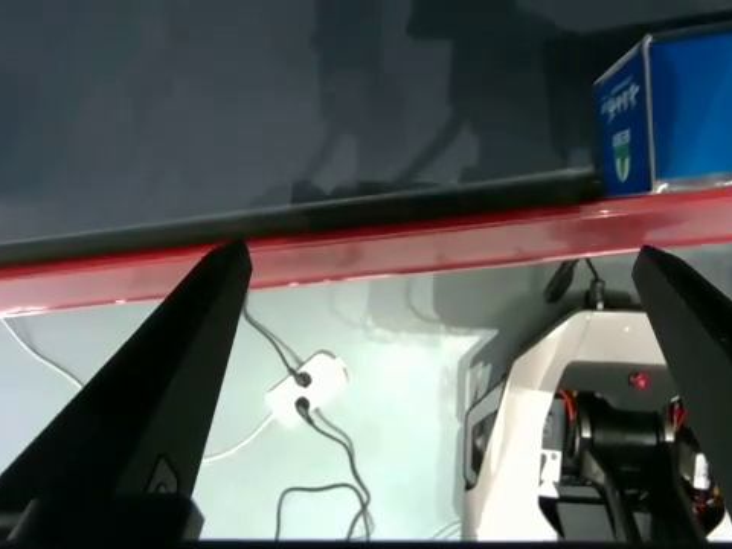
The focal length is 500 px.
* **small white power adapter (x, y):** (305, 385)
